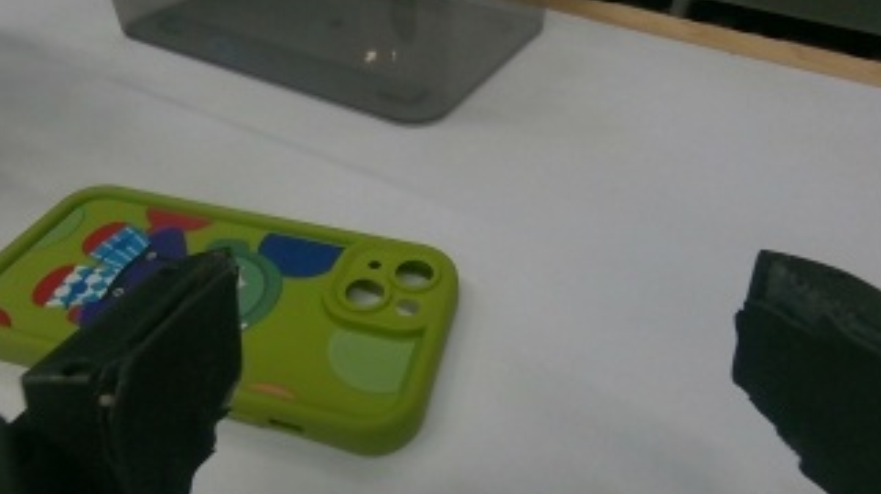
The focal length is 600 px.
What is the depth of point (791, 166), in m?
0.274
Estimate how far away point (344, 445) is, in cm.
15.8
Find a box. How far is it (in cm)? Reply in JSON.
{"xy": [374, 12], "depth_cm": 26.1}
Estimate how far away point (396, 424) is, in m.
0.158
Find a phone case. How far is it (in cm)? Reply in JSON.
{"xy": [344, 292], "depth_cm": 19.2}
